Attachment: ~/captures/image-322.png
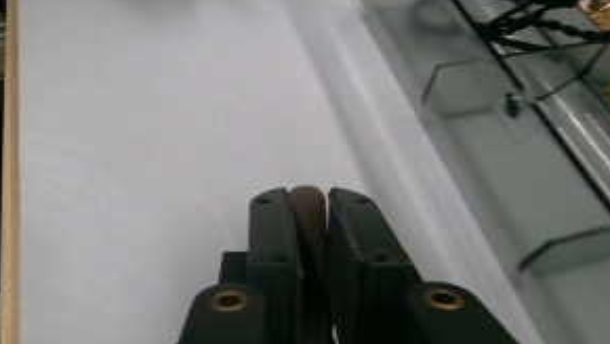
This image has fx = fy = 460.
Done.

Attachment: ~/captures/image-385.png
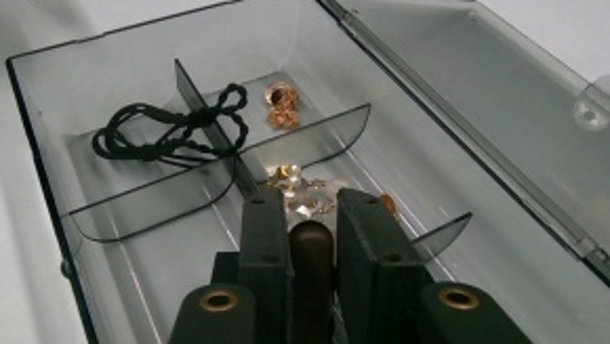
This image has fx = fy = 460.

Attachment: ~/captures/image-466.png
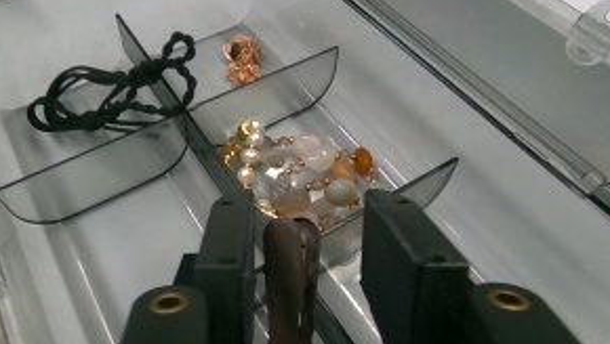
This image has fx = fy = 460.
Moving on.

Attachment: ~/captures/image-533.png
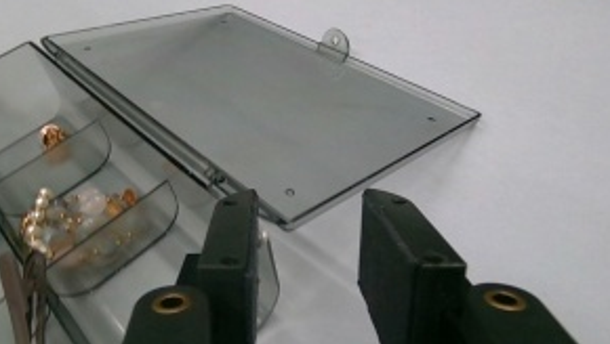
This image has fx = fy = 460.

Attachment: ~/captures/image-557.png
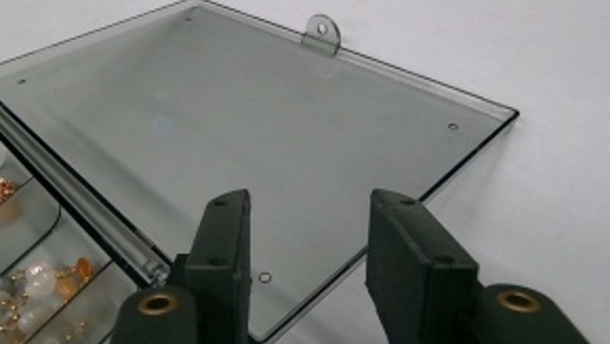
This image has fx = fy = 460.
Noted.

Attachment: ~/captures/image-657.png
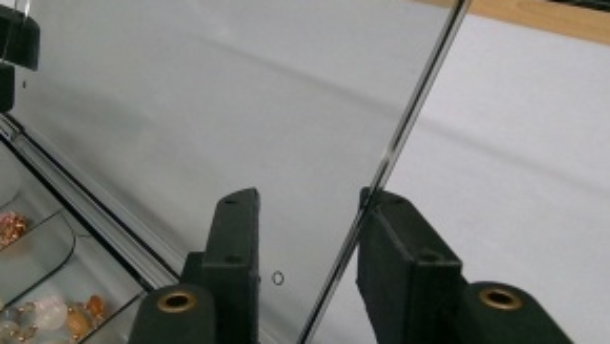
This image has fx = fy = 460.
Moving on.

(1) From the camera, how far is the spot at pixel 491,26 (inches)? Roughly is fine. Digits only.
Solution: 11
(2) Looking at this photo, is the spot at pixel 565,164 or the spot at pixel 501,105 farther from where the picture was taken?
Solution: spot at pixel 501,105
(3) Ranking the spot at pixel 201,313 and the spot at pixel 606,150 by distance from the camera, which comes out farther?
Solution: spot at pixel 606,150
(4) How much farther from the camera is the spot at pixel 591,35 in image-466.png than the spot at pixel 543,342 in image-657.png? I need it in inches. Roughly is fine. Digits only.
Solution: 6
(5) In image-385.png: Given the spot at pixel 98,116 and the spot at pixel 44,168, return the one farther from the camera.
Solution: spot at pixel 98,116
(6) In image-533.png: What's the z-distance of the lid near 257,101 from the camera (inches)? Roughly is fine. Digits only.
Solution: 10
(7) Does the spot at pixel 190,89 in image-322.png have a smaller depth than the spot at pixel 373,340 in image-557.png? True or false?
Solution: false
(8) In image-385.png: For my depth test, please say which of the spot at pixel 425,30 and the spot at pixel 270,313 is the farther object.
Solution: spot at pixel 425,30
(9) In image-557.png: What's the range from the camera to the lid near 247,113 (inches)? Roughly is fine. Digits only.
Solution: 8
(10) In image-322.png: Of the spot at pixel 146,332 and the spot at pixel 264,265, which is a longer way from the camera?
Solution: spot at pixel 146,332
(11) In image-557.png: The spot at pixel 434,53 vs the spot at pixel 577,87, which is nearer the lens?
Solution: spot at pixel 577,87
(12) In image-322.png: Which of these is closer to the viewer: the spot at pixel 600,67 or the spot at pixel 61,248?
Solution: spot at pixel 61,248
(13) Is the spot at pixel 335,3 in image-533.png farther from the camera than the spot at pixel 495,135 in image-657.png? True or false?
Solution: true
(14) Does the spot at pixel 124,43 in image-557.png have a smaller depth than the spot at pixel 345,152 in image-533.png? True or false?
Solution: false
